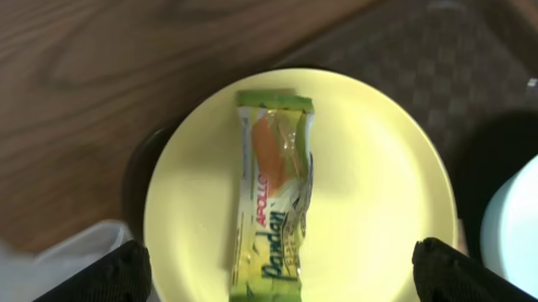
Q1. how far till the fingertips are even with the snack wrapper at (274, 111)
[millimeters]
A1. 146 mm

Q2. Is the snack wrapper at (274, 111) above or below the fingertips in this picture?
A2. above

